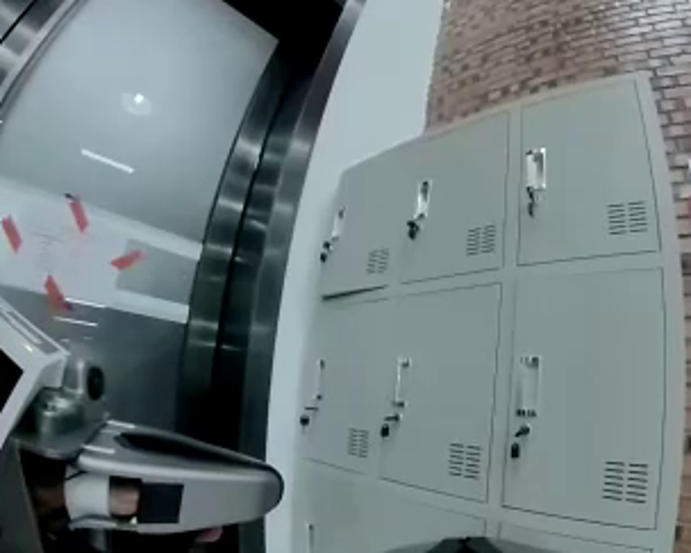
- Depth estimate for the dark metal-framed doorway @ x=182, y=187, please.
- 1067mm
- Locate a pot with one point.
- I can't find the pot in this picture.
